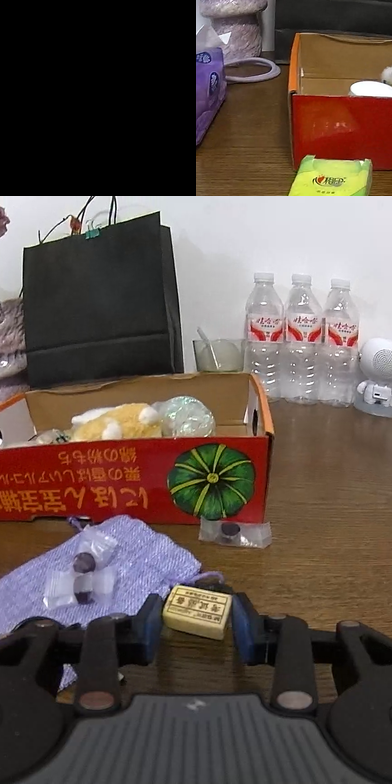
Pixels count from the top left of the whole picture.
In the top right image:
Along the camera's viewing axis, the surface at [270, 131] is twenty-eight centimetres out.
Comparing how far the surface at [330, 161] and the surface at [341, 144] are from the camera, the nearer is the surface at [330, 161].
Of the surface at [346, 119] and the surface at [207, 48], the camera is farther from the surface at [207, 48].
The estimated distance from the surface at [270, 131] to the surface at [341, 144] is ten centimetres.
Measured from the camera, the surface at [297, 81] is twenty-two centimetres away.
